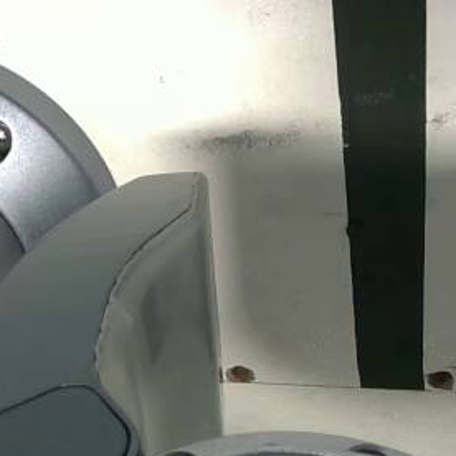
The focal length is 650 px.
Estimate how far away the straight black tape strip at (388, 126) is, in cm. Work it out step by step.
Actual size ~ 2.0 cm
Edges: (343, 126), (425, 127)
Size in the image = sqrt((425 - 343)**2 + (127 - 126)**2) = 82 px
Depth = focal length * actual size / size in the image = 650 * 2.0 / 82 = 15.9 cm
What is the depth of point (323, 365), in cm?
21.1
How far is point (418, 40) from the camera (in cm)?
14.4
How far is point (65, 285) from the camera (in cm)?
9.0
